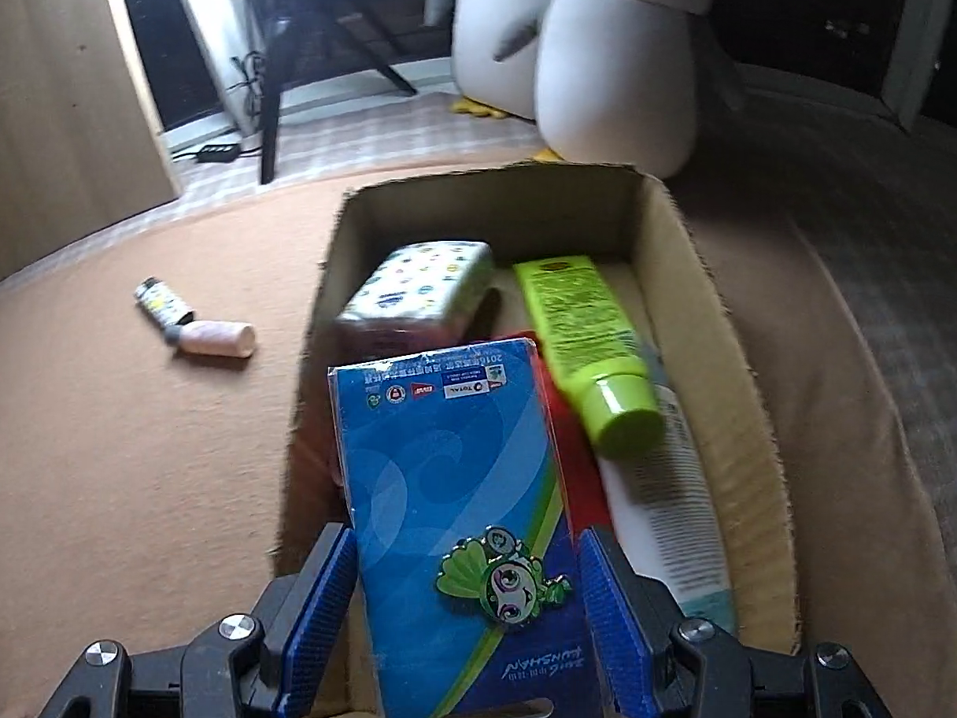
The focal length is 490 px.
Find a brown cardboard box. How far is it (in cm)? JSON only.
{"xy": [618, 216], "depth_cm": 25.7}
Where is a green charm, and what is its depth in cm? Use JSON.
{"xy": [495, 571], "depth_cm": 11.5}
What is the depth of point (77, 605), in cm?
20.5
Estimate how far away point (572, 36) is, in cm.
23.3
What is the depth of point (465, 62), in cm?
36.2
